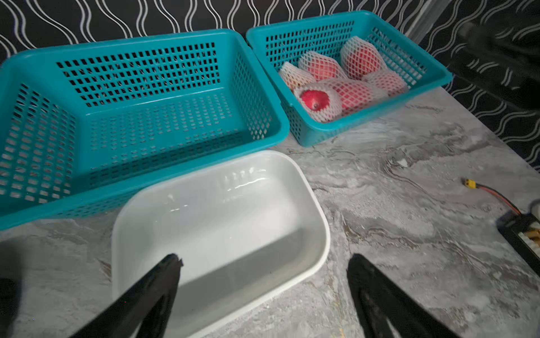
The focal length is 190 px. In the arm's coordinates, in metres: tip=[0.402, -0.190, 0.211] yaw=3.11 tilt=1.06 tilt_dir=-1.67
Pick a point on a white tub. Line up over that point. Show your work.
White tub: at (237, 216)
Going straight down, the gripper lands at: (249, 283)
Error right in the picture ≈ -0.023 m
Error up in the picture ≈ 0.084 m
Picture right, in the arm's axes = (cos(yaw), sin(yaw)) = (cos(3.11), sin(3.11)) = (-1.000, 0.032)
Picture up, in the arm's axes = (-sin(yaw), cos(yaw)) = (-0.032, -1.000)
Move = error right * picture right + error up * picture up = -0.023 * (-1.000, 0.032) + 0.084 * (-0.032, -1.000) = (0.020, -0.085) m
New position = tip + move = (0.402, -0.190) + (0.020, -0.085) = (0.422, -0.275) m
Length of the move = sqrt(0.020^2 + (-0.085)^2) = 0.087 m
Already lined up (within 0.02 m)? 0.087 >= 0.02, so no
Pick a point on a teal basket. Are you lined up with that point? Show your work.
Teal basket: at (121, 114)
Going straight down, the gripper lands at: (249, 283)
Error right in the picture ≈ -0.260 m
Error up in the picture ≈ 0.261 m
Picture right, in the arm's axes = (cos(yaw), sin(yaw)) = (cos(3.11), sin(3.11)) = (-1.000, 0.032)
Picture up, in the arm's axes = (-sin(yaw), cos(yaw)) = (-0.032, -1.000)
Move = error right * picture right + error up * picture up = -0.260 * (-1.000, 0.032) + 0.261 * (-0.032, -1.000) = (0.252, -0.269) m
New position = tip + move = (0.402, -0.190) + (0.252, -0.269) = (0.654, -0.459) m
Length of the move = sqrt(0.252^2 + (-0.269)^2) = 0.369 m
Lined up (within 0.02 m)? 0.369 >= 0.02, so no
